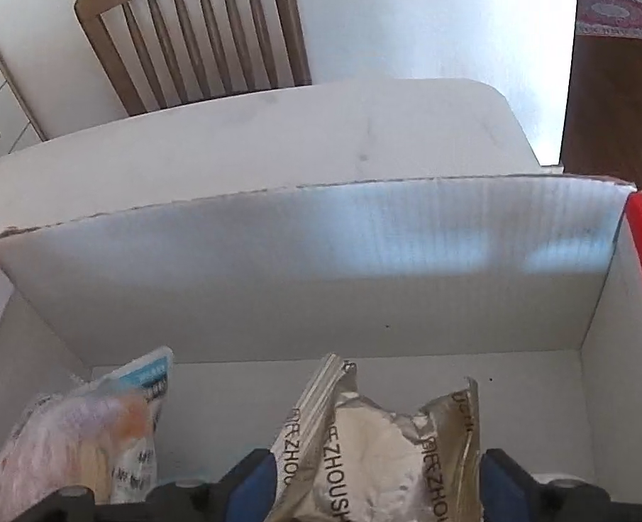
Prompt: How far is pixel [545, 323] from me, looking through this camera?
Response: In camera coordinates, pixel [545, 323] has a depth of 21.3 cm.

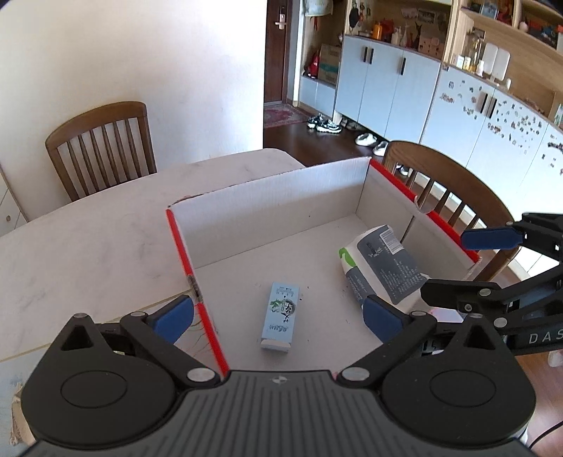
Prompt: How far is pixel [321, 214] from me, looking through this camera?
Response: In camera coordinates, pixel [321, 214] has a depth of 37.2 cm.

